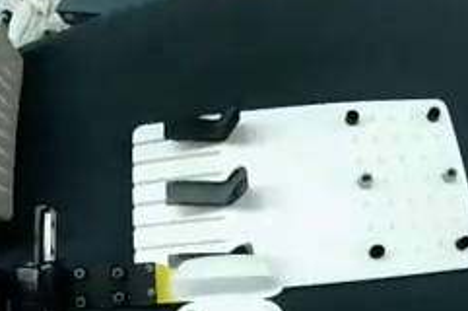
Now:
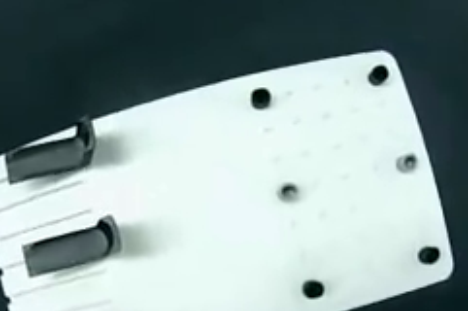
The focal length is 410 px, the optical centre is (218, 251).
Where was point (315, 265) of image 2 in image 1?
[379, 235]
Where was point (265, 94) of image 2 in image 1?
[355, 115]
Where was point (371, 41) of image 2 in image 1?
[431, 93]
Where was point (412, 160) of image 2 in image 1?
[453, 174]
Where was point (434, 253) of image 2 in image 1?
[466, 241]
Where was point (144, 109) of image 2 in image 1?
[270, 112]
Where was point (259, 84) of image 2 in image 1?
[352, 108]
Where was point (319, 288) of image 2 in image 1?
[381, 251]
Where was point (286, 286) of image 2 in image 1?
[357, 247]
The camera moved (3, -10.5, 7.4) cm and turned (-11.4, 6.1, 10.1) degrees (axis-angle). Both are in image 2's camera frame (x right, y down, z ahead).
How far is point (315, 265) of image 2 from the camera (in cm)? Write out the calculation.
In image 1: (379, 235)
Lens distortion: too large to triangulate
Estimated depth ≈ 24.7 cm
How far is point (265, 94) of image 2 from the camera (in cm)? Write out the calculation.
In image 1: (355, 115)
Lens distortion: too large to triangulate
Estimated depth ≈ 23.4 cm
